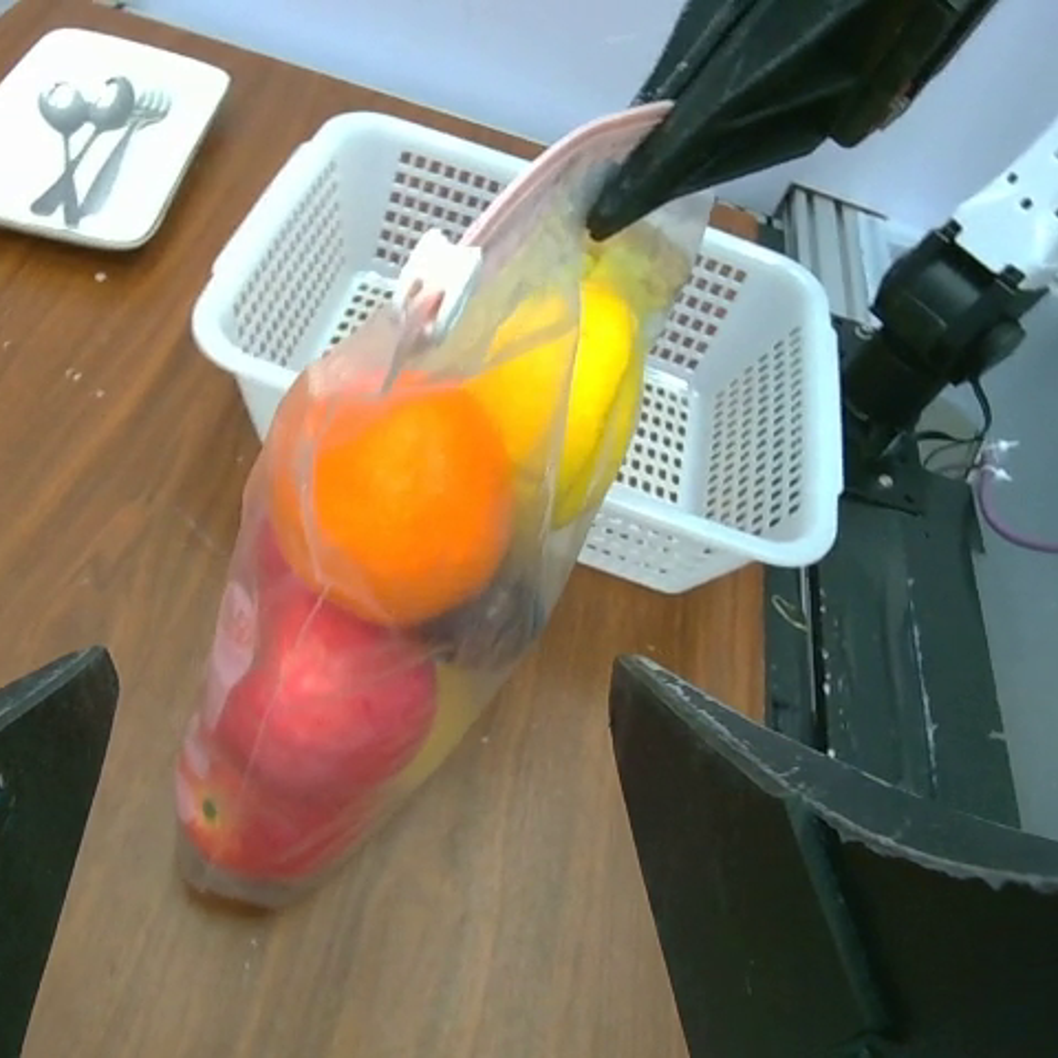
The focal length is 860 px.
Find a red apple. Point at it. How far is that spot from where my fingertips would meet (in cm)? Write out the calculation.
Where the fingertips would meet: at (359, 678), depth ≈ 14.8 cm
Red apple: at (331, 710), depth ≈ 26.0 cm
Forward = object depth - fingertip depth = 26.0 - 14.8 = 11.2 cm
Right of the fingertips ≈ -1.4 cm
Down from the fingertips ≈ 2.8 cm
Total distance = √(forward² + right² + down²) = √(11.2² + (-1.4)² + 2.8²) = 11.6 cm
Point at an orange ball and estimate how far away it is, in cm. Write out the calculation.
Location: (389, 483)
Opposite edges: (271, 504), (511, 495)
Apparent size = √((511 - 271)² + (504 - 495)²) = 240 px
True size ≈ 6.8 cm
Distance from the camera = focal length · true size / apparent size = 860 · 6.8 / 240 = 24.4 cm
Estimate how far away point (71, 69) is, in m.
0.677
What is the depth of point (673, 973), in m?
0.116
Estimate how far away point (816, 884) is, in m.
0.077
